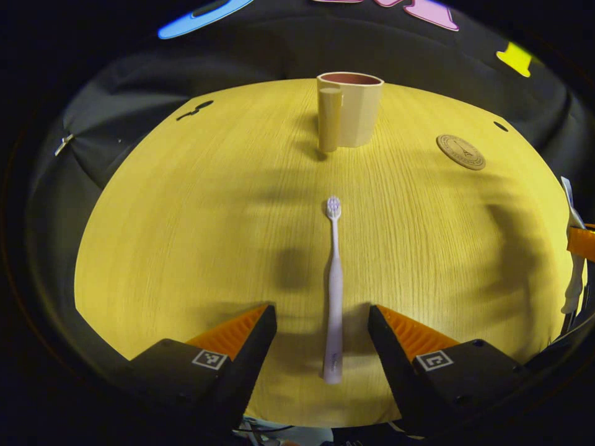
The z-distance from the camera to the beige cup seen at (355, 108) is 16.5 centimetres.
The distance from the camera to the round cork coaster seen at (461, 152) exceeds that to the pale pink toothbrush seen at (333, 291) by 7.4 centimetres.
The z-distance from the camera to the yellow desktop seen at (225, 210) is 19.6 centimetres.
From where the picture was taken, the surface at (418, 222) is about 16.5 centimetres away.
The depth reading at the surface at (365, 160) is 21.4 centimetres.
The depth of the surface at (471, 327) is 10.2 centimetres.
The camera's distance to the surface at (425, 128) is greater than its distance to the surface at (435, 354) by 19.4 centimetres.
